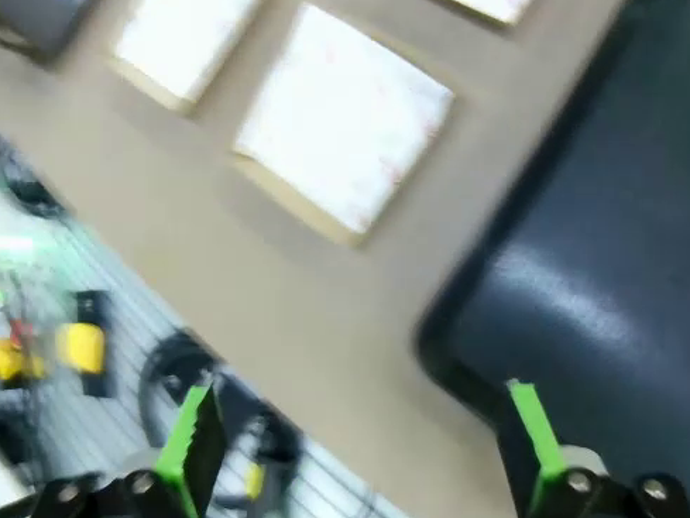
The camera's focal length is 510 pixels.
From the camera, how far is the black tray @ <645, 257>? Roughly is fine. roughly 31 centimetres
Taking the point at <593, 107> as the closer one, how much farther is the point at <260, 41>? Roughly is fine. roughly 9 centimetres
the point at <529, 86> vs the point at <665, 421>, which is further away the point at <529, 86>
Looking at this photo, what's the depth of the point at <508, 106>? Roughly is fine. roughly 36 centimetres
